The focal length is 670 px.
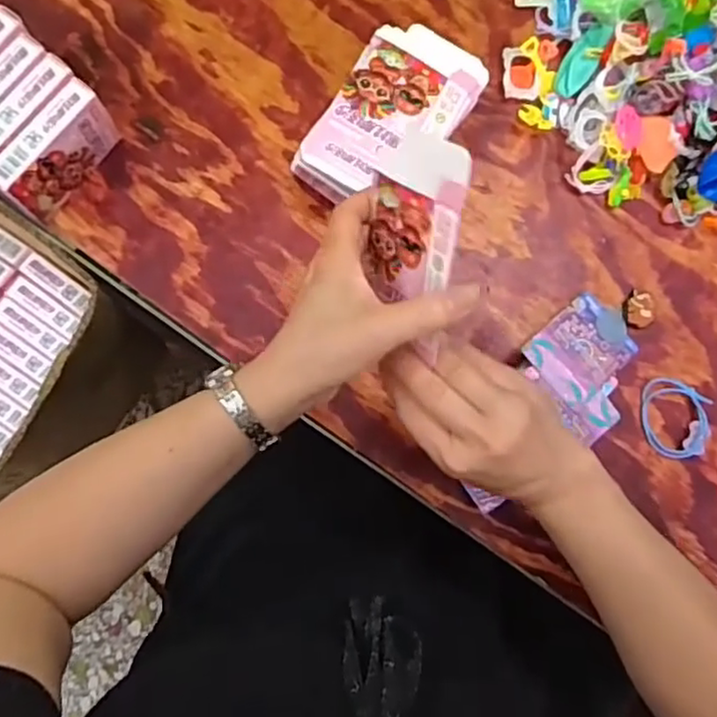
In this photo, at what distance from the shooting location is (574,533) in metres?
0.42

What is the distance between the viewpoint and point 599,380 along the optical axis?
508 millimetres

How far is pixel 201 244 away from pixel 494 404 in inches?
10.72

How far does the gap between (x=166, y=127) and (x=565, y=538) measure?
43.0cm

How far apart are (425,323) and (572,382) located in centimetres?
18.3

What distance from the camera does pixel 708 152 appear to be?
534 mm

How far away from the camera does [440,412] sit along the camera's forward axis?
391 mm

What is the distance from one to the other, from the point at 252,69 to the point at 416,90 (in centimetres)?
14.1

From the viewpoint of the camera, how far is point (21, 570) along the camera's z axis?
1.234 feet

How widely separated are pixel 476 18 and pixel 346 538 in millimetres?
454

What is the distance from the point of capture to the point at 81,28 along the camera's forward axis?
54.9cm

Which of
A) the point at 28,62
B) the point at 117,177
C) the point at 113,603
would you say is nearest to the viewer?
the point at 28,62

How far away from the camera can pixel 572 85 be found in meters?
0.55

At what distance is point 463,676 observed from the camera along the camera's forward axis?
516 mm

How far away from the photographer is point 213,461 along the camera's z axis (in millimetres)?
391

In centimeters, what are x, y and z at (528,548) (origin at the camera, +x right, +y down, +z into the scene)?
(12.8, 14.2, 50.5)

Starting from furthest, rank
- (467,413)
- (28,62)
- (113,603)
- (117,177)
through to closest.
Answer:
(113,603) → (117,177) → (28,62) → (467,413)

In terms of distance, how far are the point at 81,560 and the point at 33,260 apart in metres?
0.30

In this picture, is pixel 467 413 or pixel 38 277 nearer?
pixel 467 413

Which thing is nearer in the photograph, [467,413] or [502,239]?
[467,413]

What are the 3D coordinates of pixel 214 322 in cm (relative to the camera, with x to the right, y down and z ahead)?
(-11.1, -2.8, 52.0)

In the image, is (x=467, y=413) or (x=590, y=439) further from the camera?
(x=590, y=439)

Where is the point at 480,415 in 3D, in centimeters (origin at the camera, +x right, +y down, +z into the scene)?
(7.0, 3.3, 38.6)
